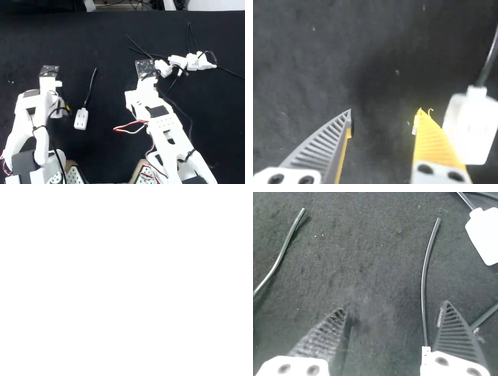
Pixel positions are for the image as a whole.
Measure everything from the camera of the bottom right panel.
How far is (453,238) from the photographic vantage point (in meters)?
0.179

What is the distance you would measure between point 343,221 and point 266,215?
0.094 meters

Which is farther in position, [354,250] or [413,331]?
[354,250]

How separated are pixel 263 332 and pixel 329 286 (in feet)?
0.265

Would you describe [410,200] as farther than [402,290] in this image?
Yes

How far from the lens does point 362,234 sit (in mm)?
190

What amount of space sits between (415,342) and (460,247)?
0.104 meters

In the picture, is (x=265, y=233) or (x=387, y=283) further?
(x=265, y=233)

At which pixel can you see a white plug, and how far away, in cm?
(484,224), 17.0 cm

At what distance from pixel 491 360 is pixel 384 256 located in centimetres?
13.6

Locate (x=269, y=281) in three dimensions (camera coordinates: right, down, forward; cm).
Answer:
(-11.2, 0.0, 18.9)

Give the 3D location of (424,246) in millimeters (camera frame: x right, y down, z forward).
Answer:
(53, -36, 181)

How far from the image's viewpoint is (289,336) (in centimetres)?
17.5

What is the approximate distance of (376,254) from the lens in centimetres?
18.4

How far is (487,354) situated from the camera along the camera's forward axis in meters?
0.153

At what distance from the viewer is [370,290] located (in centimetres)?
17.6

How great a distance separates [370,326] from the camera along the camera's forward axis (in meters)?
0.168

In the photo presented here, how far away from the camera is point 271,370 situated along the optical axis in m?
0.071
